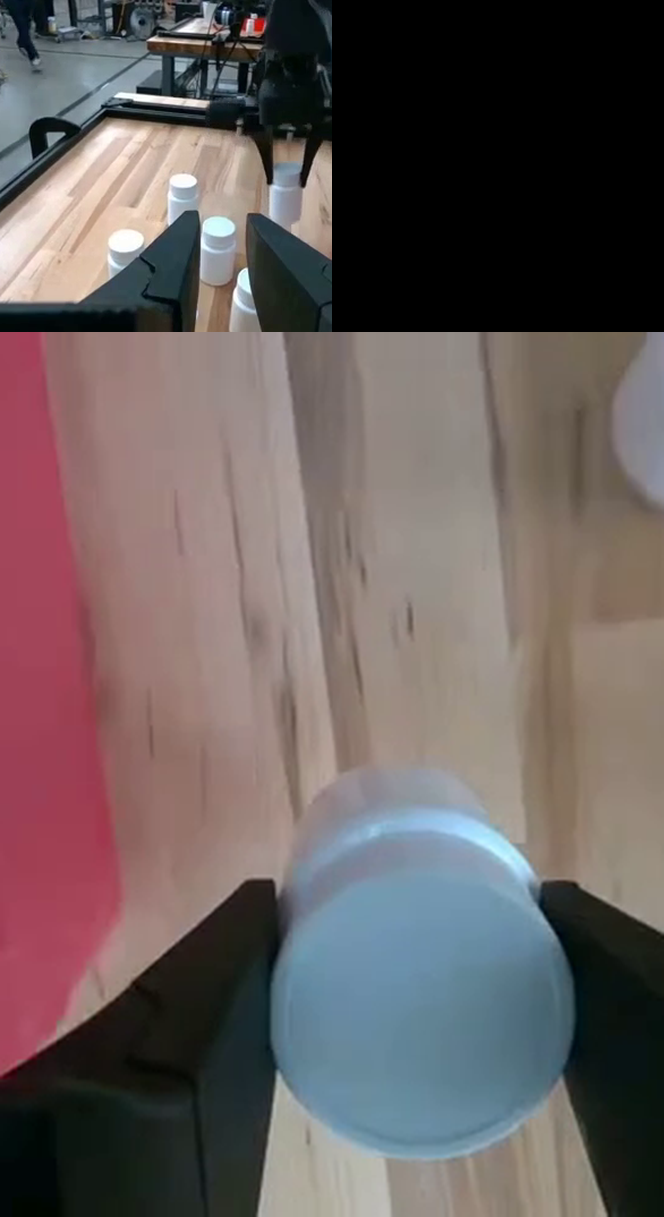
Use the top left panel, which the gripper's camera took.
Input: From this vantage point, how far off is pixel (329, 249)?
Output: 457 mm
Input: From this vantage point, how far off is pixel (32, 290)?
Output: 408 mm
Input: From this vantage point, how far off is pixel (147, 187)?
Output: 595 mm
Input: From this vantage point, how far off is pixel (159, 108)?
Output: 877 mm
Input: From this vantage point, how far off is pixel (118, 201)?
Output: 562 mm
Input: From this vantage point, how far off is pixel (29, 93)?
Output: 3622 mm
